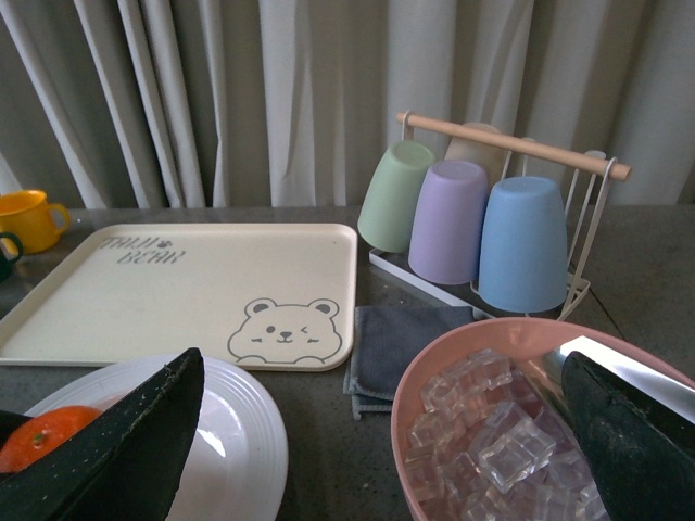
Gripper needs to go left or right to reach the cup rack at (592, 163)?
right
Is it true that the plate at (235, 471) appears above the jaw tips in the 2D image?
no
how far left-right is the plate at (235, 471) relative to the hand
left: 88 mm
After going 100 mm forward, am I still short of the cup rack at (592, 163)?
yes
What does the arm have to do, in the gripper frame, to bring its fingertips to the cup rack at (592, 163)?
right: 201 mm, down: 39 mm, forward: 287 mm
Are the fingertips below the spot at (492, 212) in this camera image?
yes
